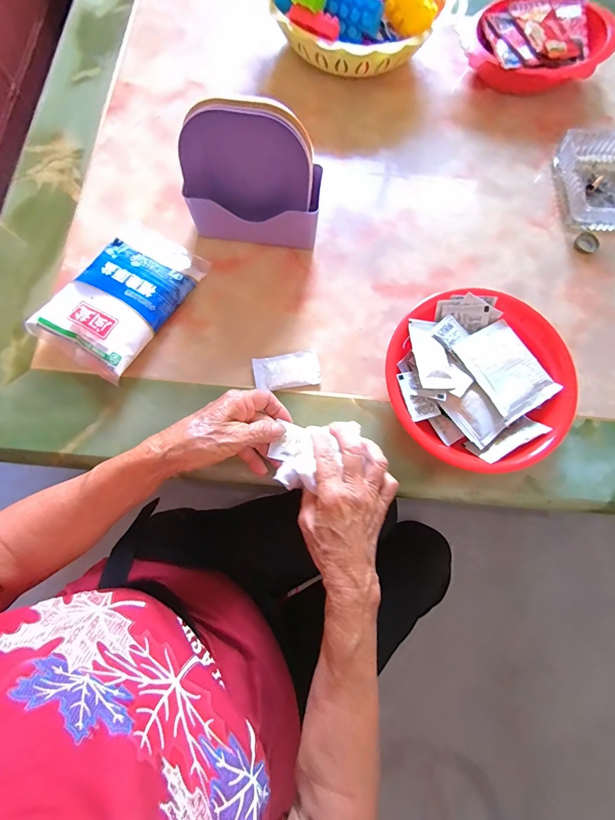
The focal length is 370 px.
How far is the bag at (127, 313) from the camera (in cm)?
40.3
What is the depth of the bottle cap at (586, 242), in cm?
45.7
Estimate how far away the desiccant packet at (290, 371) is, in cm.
40.4
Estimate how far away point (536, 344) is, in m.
0.372
